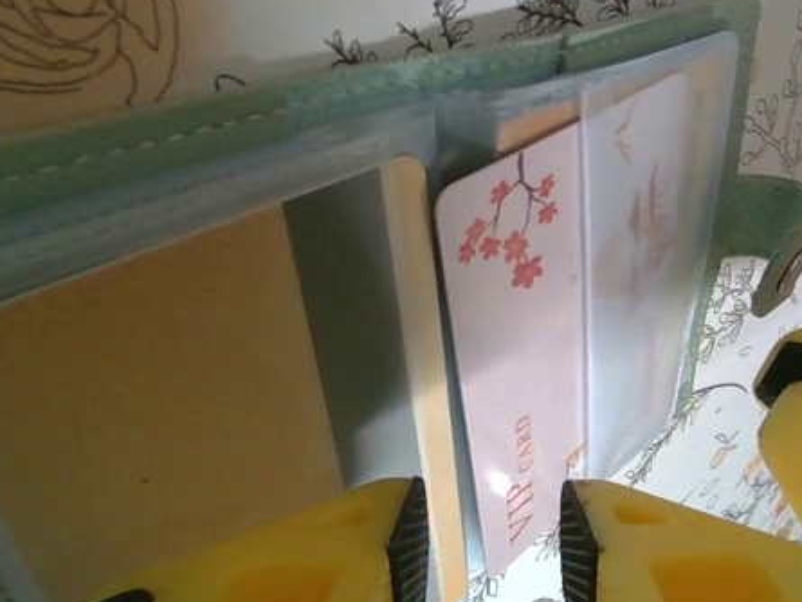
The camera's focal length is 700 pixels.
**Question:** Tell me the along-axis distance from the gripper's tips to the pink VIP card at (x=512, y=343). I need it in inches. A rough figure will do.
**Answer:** 1

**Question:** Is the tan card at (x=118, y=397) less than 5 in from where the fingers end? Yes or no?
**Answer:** Yes.

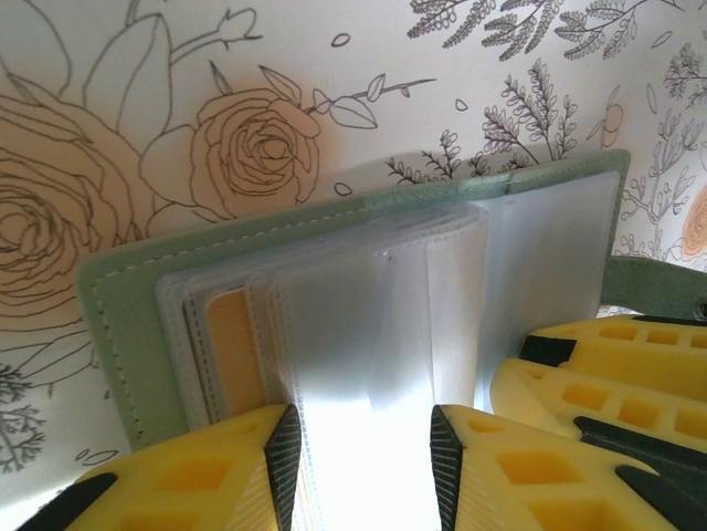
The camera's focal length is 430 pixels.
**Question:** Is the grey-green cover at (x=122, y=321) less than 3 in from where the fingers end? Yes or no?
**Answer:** Yes.

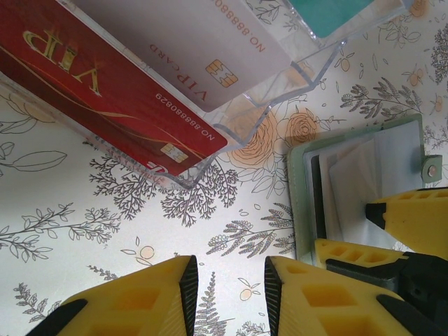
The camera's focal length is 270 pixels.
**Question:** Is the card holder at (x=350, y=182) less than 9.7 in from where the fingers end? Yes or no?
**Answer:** Yes.

